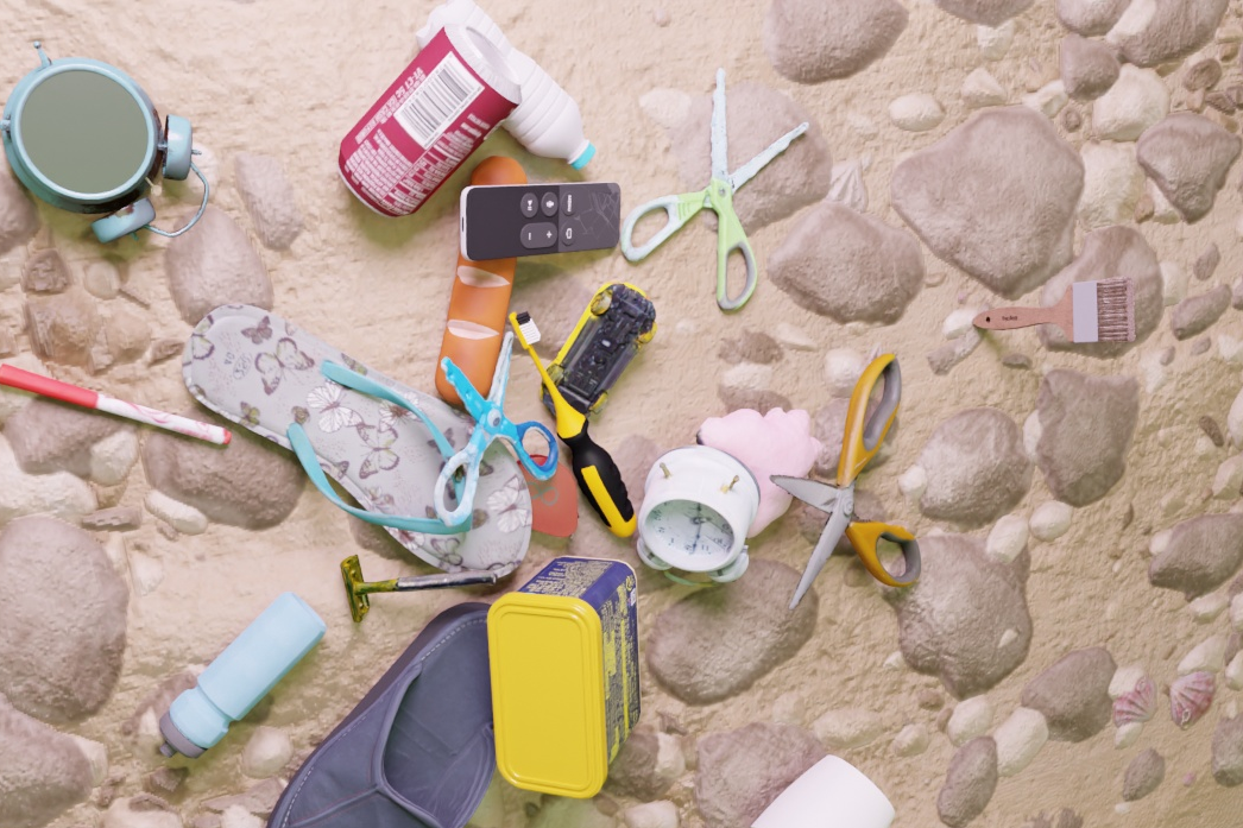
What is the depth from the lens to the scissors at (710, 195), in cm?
78.0
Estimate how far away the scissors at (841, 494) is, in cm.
83.6
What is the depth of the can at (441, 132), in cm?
66.3
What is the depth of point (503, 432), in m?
0.71
